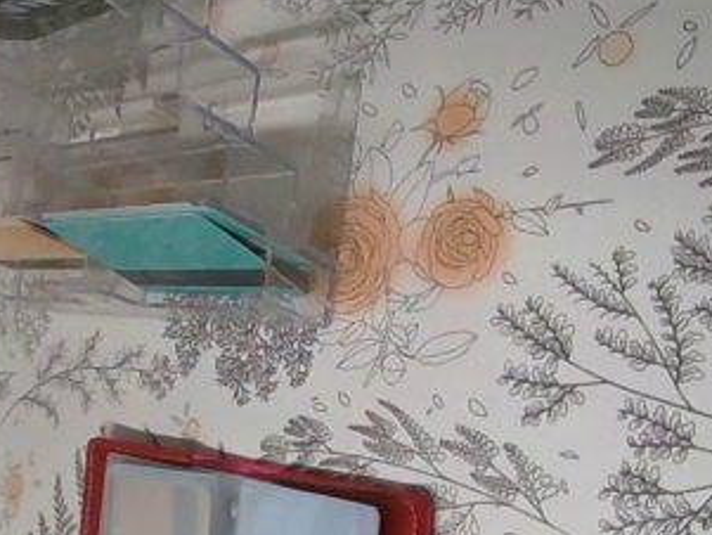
Range to point <117, 512> in millimetres? Tell me briefly. The distance between the lens and point <117, 512> is 334 mm.
What's the camera's distance to point <613, 183> in millimetres? Tell me briefly. The z-distance from the camera to point <613, 183> is 252 mm.
Out of point <625, 455> and point <370, 67>, which is closer in? Tell me briefly. In the depth comparison of point <625, 455> and point <370, 67>, the closer one is point <625, 455>.
Need depth of point <606, 79> from the camera. [millimetres] Tell me briefly. The distance between the lens and point <606, 79> is 258 mm.
How much distance lies between point <613, 183> and point <36, 398>, point to point in millimetres? Tell me briefly. From point <613, 183> to point <36, 398> it is 273 mm.
Does point <36, 398> fall at a range of less than 800 mm from the camera? Yes or no? yes
What is the direct line distance between point <606, 79> and point <117, 512> in millimetres? Tell me briefly. Taking depth into account, point <606, 79> and point <117, 512> are 222 mm apart.
